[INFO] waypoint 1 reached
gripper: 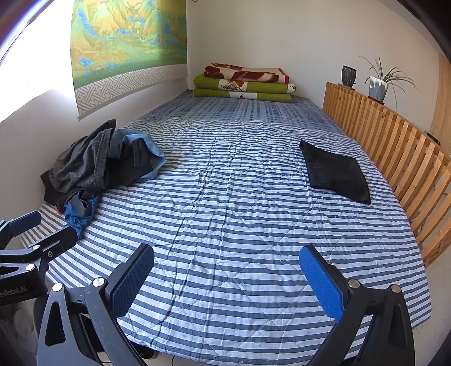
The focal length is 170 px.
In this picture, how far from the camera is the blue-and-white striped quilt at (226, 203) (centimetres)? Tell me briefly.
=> Depth: 43 cm.
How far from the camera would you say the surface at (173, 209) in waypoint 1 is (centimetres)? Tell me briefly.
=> Depth: 41 cm.
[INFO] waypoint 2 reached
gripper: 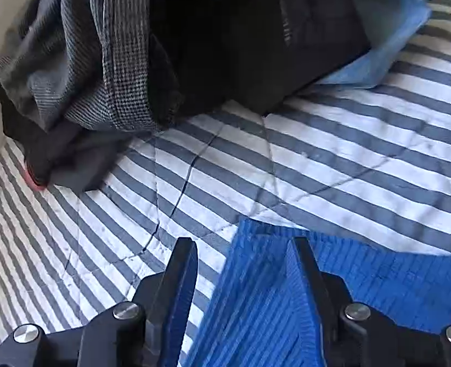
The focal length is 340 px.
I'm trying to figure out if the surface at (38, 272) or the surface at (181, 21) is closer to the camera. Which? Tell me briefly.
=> Should be the surface at (181, 21).
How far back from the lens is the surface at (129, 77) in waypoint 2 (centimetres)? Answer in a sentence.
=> The depth is 22 cm.
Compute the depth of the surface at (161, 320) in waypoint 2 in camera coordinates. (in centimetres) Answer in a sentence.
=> It's roughly 8 cm from the lens.
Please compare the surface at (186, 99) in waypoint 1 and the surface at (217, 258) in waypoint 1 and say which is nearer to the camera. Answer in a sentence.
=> The surface at (217, 258) in waypoint 1 is closer to the camera.
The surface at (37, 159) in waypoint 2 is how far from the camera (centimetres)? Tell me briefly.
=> Around 36 cm.
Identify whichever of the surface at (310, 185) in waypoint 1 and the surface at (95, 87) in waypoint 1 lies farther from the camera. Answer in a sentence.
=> The surface at (95, 87) in waypoint 1 is deeper.
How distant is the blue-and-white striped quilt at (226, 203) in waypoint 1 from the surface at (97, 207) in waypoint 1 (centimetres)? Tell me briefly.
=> Close to 39 cm.
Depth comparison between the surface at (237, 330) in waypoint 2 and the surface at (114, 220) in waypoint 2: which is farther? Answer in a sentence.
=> The farther one is the surface at (114, 220) in waypoint 2.
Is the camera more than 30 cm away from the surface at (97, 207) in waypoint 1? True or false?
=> True
